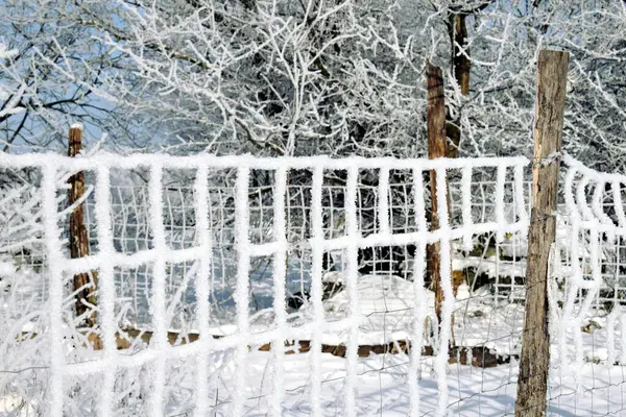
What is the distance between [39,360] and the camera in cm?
322

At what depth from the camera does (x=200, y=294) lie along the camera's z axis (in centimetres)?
224

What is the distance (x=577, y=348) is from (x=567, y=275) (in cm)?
48

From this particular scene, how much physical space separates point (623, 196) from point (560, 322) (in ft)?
18.4

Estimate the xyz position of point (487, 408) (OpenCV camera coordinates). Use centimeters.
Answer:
(110, 126, 398)

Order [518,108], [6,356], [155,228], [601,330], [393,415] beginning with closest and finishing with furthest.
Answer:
[155,228]
[6,356]
[393,415]
[601,330]
[518,108]

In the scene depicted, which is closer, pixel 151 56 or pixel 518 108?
pixel 518 108

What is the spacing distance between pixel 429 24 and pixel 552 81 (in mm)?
5919

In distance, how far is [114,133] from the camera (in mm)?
10312

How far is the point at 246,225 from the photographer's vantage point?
7.72 ft

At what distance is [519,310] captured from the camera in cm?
726

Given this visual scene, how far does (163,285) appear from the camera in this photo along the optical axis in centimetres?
218

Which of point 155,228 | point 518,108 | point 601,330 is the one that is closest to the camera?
point 155,228

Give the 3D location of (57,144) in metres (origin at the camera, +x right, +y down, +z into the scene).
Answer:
(-4.19, -1.06, 10.39)

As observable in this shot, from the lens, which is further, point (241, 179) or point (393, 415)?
point (393, 415)

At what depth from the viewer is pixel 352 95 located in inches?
336

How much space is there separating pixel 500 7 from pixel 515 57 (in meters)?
0.76

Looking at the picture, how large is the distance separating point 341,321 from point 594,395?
272 centimetres

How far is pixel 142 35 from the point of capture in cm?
773

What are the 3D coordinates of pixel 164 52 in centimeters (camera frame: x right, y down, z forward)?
(-172, -180, 730)

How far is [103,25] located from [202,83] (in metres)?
1.63

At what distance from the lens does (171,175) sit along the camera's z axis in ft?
33.0

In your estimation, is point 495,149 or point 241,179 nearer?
point 241,179
